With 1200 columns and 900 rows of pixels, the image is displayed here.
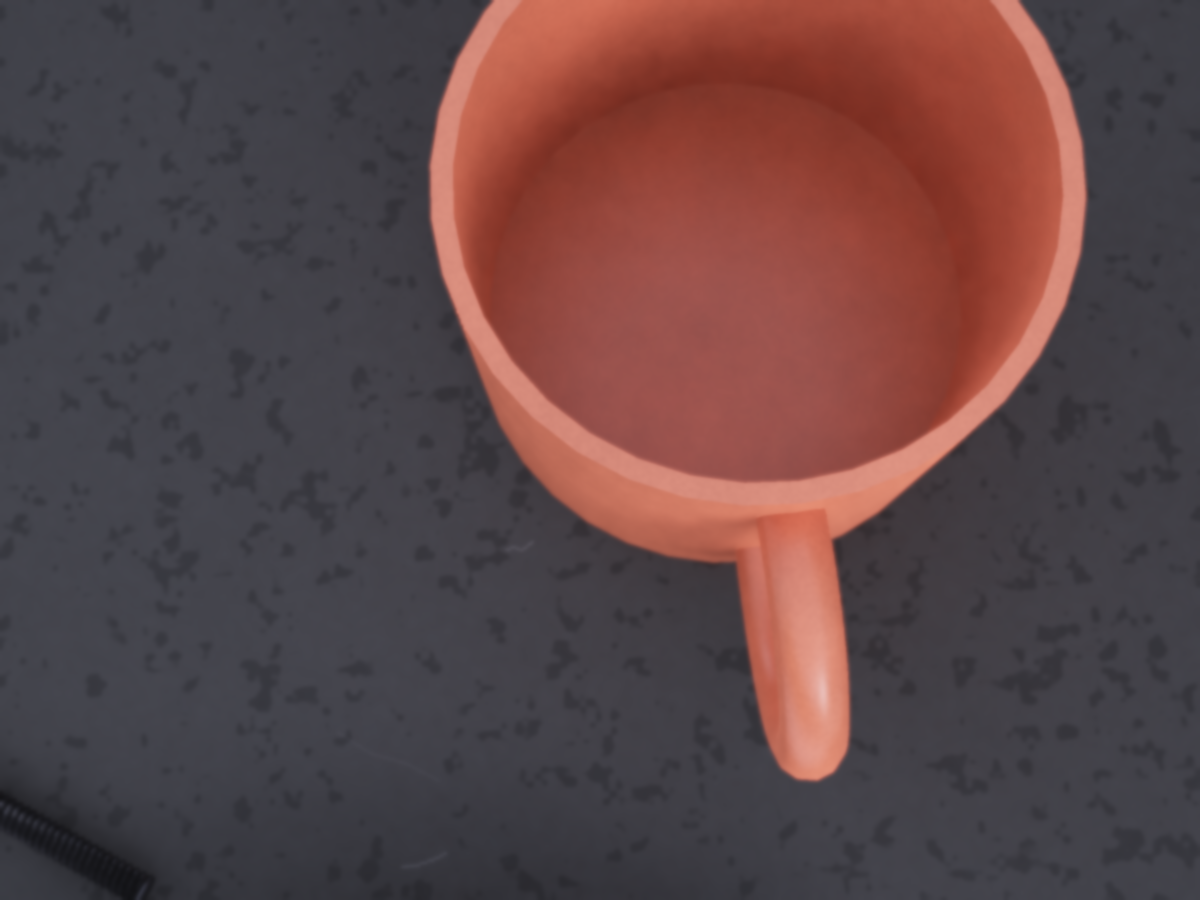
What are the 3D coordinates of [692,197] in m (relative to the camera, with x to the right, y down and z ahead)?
(0.016, -0.045, 0.317)

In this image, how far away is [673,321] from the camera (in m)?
0.314

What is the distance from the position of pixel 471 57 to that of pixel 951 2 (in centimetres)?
6.9

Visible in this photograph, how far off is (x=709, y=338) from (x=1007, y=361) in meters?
0.083

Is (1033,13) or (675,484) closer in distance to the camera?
(675,484)

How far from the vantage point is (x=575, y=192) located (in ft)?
1.042

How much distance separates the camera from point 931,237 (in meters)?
0.316

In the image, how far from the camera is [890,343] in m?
0.313

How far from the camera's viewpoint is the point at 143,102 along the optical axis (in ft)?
1.067

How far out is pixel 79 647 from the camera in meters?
0.310

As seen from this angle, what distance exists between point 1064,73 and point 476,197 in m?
0.118

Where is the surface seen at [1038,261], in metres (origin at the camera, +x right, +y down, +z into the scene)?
(0.062, -0.026, 0.252)

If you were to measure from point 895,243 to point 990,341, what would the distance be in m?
0.044

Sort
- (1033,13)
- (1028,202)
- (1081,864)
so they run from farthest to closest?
(1033,13) > (1081,864) > (1028,202)

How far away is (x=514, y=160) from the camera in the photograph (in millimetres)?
297

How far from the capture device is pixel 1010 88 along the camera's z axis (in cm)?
25.6

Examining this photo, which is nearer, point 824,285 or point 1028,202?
point 1028,202

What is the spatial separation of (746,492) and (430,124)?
12.0cm

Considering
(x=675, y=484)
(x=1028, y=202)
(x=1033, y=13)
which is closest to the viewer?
(x=675, y=484)

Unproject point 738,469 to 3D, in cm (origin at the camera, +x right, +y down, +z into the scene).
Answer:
(2.4, 0.3, 31.0)

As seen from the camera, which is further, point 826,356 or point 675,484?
point 826,356

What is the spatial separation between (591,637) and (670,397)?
0.044 metres

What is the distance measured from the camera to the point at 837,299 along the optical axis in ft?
1.030
